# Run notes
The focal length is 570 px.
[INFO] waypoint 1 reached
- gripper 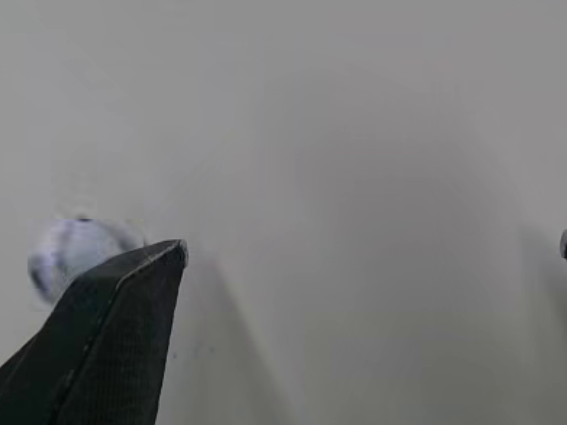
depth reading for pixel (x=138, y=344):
8.1 centimeters
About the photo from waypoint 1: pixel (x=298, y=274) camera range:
12.7 centimeters
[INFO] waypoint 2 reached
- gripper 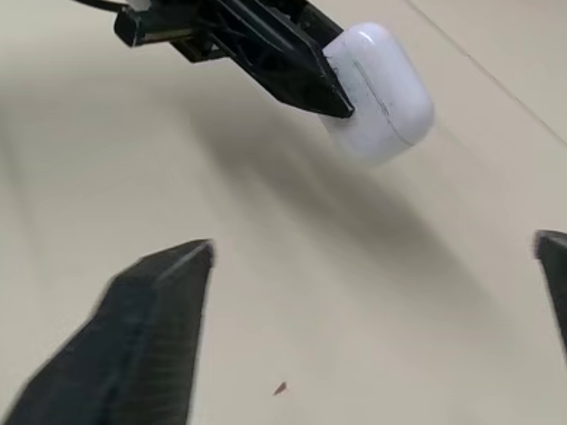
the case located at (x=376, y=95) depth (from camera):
22.4 centimeters
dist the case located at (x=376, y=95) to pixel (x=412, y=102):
1.5 centimeters
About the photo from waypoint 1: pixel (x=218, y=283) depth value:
12.6 centimeters
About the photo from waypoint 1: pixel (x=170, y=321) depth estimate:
9.9 centimeters
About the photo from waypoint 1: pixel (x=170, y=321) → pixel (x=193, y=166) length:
4.2 centimeters
